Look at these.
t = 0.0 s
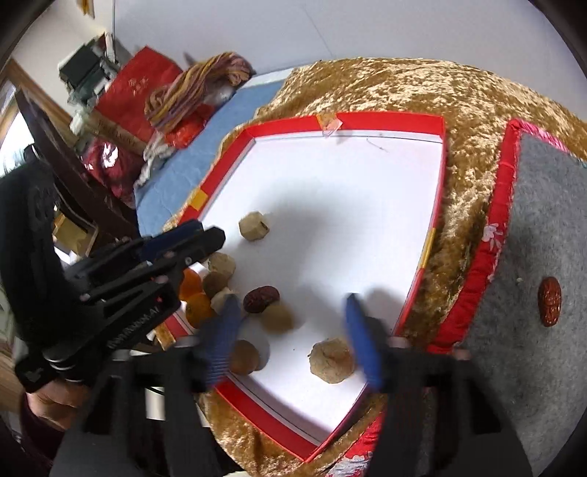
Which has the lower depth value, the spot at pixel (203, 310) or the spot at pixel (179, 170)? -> spot at pixel (203, 310)
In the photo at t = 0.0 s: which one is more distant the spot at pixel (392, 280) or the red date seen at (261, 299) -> red date seen at (261, 299)
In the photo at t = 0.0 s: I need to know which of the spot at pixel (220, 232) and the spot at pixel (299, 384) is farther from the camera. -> spot at pixel (220, 232)
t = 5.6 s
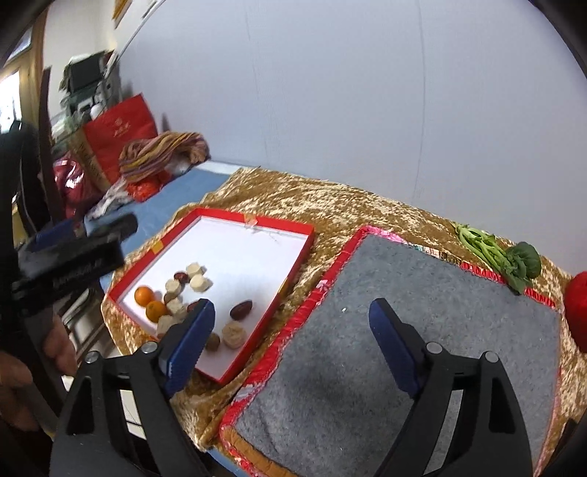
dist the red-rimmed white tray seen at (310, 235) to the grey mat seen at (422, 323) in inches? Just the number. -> 7.9
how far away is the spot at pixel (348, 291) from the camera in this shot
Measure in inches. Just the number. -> 10.8
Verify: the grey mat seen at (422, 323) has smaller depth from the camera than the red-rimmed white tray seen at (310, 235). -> Yes.
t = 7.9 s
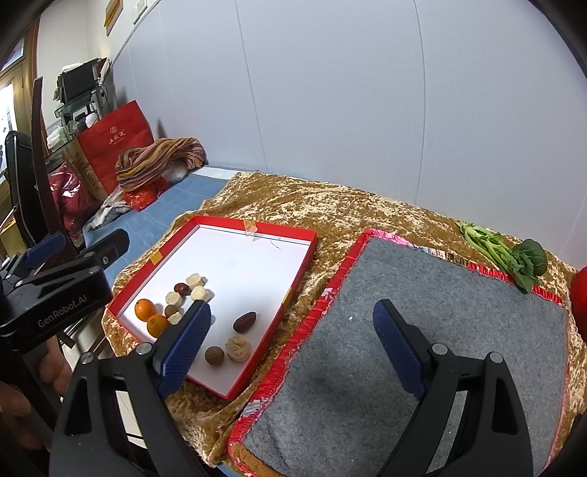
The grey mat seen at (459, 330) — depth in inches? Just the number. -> 8.1
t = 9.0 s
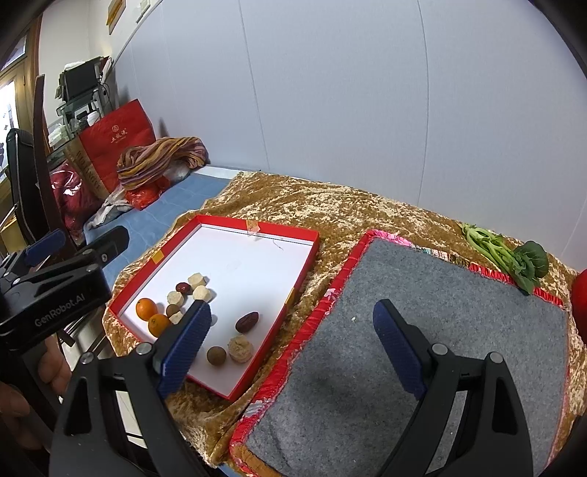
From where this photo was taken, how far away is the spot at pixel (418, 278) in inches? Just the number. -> 10.6
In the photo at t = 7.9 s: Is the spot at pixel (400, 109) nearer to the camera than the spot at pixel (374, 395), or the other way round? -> spot at pixel (374, 395)
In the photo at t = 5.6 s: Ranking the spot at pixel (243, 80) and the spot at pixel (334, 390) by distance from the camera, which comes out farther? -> spot at pixel (243, 80)
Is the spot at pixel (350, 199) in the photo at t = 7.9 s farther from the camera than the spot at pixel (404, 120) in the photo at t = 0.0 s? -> Yes.
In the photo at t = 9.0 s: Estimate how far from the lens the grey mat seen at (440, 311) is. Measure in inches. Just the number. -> 9.1
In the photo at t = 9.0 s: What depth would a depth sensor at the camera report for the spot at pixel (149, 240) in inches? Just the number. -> 17.3
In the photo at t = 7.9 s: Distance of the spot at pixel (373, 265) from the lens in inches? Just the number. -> 11.6
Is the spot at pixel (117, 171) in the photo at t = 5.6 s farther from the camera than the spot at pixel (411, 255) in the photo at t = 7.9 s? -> Yes.
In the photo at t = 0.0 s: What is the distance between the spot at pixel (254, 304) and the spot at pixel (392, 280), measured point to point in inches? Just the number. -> 3.8
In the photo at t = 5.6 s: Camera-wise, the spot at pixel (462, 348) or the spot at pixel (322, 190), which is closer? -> spot at pixel (462, 348)
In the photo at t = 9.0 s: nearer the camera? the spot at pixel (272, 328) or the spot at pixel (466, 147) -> spot at pixel (272, 328)
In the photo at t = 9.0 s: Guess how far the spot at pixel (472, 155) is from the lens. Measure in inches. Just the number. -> 10.7
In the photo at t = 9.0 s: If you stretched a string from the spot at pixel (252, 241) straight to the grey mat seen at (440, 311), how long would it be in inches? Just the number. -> 12.1
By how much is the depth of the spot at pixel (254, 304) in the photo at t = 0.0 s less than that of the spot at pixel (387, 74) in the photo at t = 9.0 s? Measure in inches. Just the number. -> 4.8
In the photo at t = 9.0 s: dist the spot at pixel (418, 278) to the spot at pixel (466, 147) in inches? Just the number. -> 9.6
